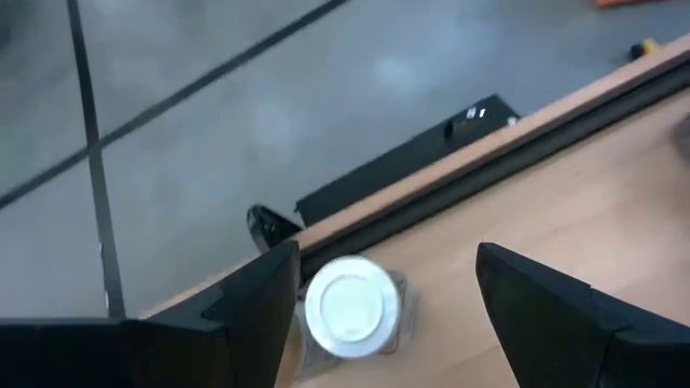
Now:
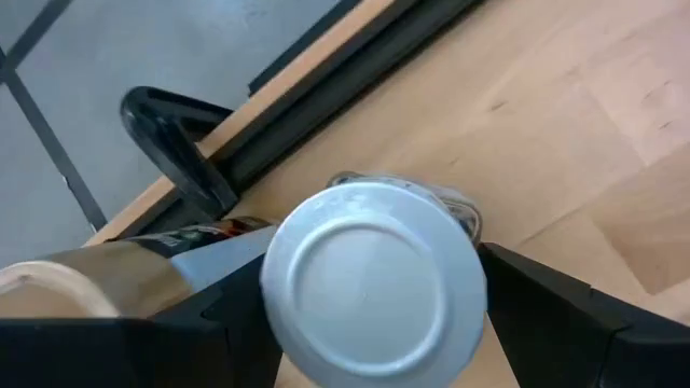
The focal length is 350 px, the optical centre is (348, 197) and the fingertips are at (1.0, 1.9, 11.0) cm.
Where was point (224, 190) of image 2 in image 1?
[298, 275]
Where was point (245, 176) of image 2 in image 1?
[309, 271]
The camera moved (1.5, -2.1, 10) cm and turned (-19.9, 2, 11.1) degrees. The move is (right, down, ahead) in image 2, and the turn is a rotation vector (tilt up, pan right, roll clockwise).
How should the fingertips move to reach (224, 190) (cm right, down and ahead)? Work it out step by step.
Match in image 1: (298, 275)
Lens distortion: small
With the camera's turn undone = (298, 275) rotated by (19.9, -2, -11.1) degrees = (291, 162)
Shift in x = 291 - 224 = 67 px
Pixels from centre = 291 - 348 = -57 px
Depth = (focal length * move right - pixels from centre * move ahead) / shift = (350 * 1.5 - (-57) * 10) / 67 = (525 - (-570)) / 67 = 1095 / 67 = 16.3 cm
Right of the camera = (x - centre x) * depth / focal length = (224 - 348) * 16.3 / 350 = -5.8 cm
Down from the camera = (y - centre y) * depth / focal length = (190 - 197) * 16.3 / 350 = -0.3 cm
From the fingertips = (right, down, depth) - fingertips = (-5.8, -0.3, 16.3) - (1.0, 1.9, 11.0) = (-6.8, -2.2, 5.3) cm
Between the fingers? no
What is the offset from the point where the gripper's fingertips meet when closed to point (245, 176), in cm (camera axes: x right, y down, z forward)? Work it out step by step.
Match in image 1: (309, 271)
Lens distortion: small
With the camera's turn undone = (309, 271) rotated by (19.9, -2, -11.1) degrees = (300, 156)
Shift in x = 300 - 245 = 55 px
Pixels from centre = 300 - 348 = -48 px
Depth = (focal length * move right - pixels from centre * move ahead) / shift = (350 * 1.5 - (-48) * 10) / 55 = (525 - (-480)) / 55 = 1005 / 55 = 18.3 cm
Right of the camera = (x - centre x) * depth / focal length = (245 - 348) * 18.3 / 350 = -5.4 cm
Down from the camera = (y - centre y) * depth / focal length = (176 - 197) * 18.3 / 350 = -1.1 cm
From the fingertips = (right, down, depth) - fingertips = (-5.4, -1.1, 18.3) - (1.0, 1.9, 11.0) = (-6.4, -3.0, 7.3) cm
Between the fingers? no
